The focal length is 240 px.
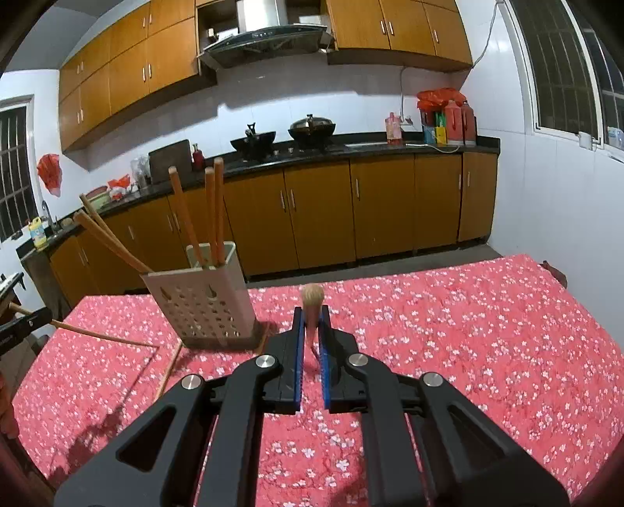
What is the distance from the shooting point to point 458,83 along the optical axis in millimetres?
1422

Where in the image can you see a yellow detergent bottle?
(38, 233)

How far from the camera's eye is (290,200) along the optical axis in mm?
1399

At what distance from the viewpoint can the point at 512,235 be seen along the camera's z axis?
1320 mm

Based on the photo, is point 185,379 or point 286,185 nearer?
point 185,379

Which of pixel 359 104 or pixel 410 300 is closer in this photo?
pixel 410 300

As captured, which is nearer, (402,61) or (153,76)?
(153,76)

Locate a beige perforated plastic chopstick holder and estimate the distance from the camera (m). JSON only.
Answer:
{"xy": [203, 304], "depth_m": 0.284}

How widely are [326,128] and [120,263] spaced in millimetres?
1868

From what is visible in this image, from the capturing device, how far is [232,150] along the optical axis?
1749 millimetres

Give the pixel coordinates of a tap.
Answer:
(47, 212)

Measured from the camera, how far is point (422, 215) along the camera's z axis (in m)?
1.49

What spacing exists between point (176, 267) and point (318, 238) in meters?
1.04

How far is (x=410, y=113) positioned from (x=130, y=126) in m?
2.53

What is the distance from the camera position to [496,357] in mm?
233

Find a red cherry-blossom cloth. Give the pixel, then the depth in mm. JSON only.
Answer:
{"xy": [468, 332], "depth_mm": 288}

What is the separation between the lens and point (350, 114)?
1673 millimetres

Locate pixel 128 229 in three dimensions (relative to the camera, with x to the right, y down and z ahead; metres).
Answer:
(-1.338, -0.172, 1.384)

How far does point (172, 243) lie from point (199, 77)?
3.948ft

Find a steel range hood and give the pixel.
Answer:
(265, 35)

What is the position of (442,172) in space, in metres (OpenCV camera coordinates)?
(0.863, -0.533, 1.349)

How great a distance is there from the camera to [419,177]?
1.36m

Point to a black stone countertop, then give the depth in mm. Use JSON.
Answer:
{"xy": [390, 150], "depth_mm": 1290}
